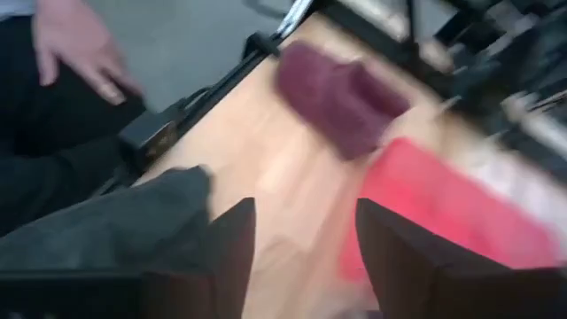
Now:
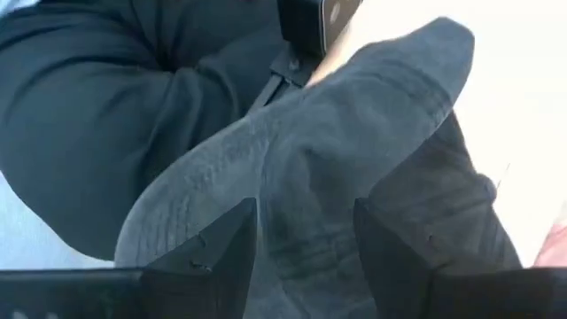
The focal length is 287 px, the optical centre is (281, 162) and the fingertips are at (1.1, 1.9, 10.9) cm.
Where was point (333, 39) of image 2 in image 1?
[152, 162]
